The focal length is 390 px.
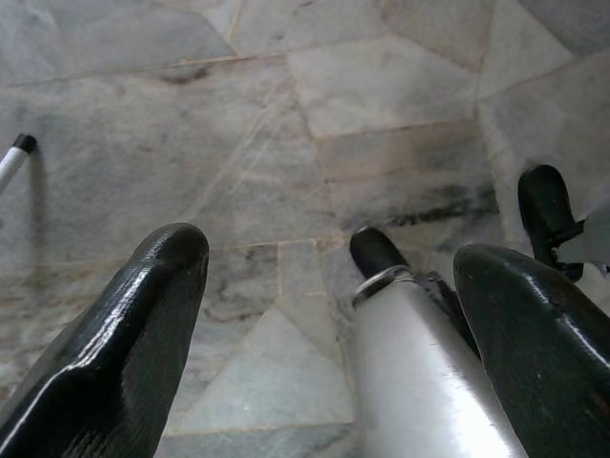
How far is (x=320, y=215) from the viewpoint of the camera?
649mm

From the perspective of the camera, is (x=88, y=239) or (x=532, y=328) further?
(x=88, y=239)

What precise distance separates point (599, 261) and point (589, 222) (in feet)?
0.172

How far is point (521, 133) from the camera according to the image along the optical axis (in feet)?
2.085

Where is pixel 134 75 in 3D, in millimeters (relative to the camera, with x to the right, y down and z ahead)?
(-298, -262, 656)

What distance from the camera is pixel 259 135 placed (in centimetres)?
65.1

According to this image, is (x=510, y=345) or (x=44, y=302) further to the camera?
(x=44, y=302)

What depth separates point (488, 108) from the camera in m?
0.636

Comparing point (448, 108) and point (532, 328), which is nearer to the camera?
point (532, 328)

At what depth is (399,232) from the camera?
64.5 centimetres

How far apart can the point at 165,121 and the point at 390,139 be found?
38.6 centimetres

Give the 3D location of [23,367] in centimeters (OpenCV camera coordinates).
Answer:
(-50.0, 24.7, 66.8)

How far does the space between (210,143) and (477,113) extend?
1.488ft

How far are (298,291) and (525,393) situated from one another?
587 millimetres

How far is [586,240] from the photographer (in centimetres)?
50.8

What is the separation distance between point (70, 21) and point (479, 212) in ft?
2.547

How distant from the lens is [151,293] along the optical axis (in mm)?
67

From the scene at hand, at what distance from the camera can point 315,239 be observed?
649 mm

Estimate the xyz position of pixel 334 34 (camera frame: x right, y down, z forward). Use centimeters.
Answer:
(4.5, -32.5, 64.2)

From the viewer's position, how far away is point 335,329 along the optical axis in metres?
0.647

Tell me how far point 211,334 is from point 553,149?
65.8 centimetres
